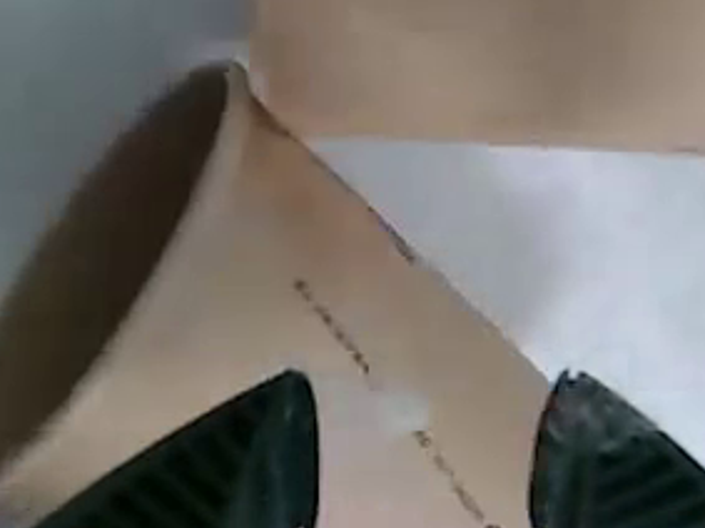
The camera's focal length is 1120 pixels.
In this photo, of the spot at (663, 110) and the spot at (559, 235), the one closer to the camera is the spot at (663, 110).
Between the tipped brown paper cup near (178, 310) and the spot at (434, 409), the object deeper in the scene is the spot at (434, 409).
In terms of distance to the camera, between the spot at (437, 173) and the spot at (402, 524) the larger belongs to the spot at (437, 173).
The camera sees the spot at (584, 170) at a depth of 0.204 m.
